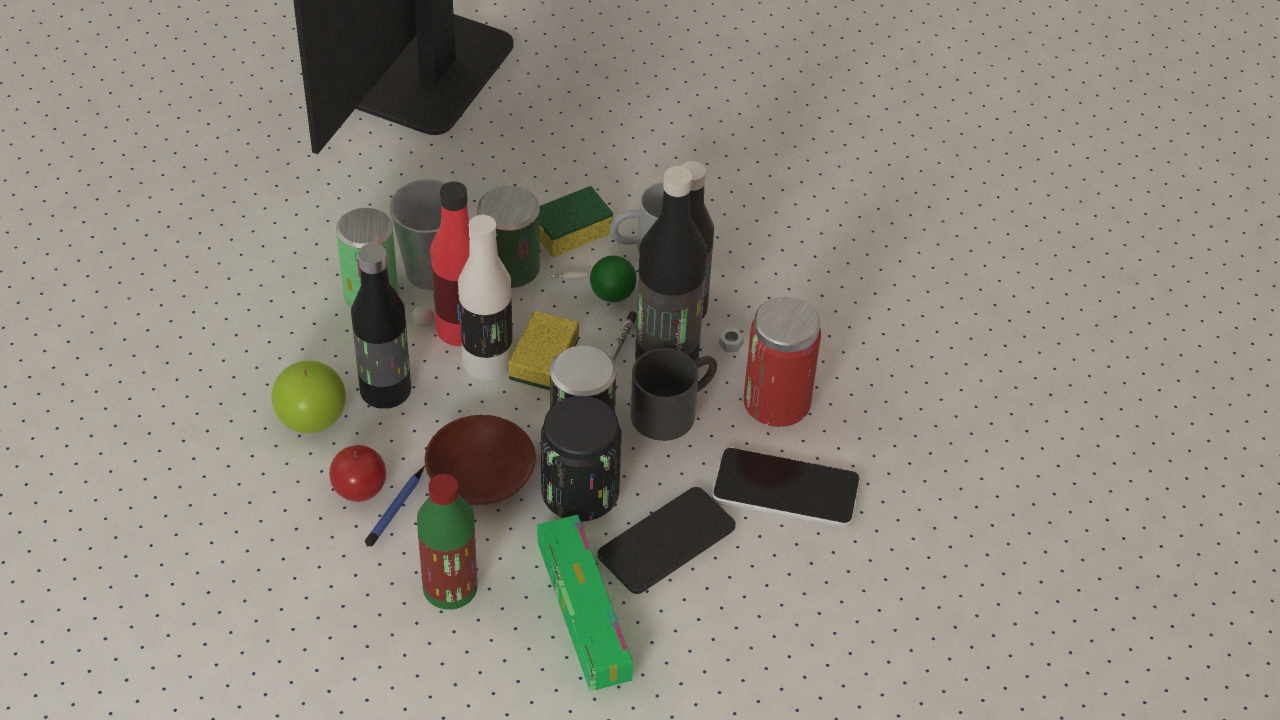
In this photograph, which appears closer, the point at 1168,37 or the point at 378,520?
the point at 378,520

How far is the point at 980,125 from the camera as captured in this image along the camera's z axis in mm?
2761

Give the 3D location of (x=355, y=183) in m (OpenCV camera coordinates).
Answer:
(-0.362, -0.224, 2.657)

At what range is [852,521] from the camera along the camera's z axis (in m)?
2.329

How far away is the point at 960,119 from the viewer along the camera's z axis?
2.768 meters

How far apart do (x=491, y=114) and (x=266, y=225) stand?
1.124 feet

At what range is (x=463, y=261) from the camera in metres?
2.379

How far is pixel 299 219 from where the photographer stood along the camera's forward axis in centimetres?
261.3

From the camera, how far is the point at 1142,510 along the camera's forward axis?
7.739 ft

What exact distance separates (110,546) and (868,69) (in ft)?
3.934

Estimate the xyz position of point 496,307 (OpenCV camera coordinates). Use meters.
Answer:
(-0.162, -0.059, 2.362)

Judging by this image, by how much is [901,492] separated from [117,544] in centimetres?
87.3

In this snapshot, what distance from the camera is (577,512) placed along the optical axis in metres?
2.305

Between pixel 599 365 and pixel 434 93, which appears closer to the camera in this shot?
pixel 599 365

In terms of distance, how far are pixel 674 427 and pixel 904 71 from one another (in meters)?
0.715

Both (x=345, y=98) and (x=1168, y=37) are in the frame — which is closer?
(x=345, y=98)

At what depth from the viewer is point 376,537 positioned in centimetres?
229.3
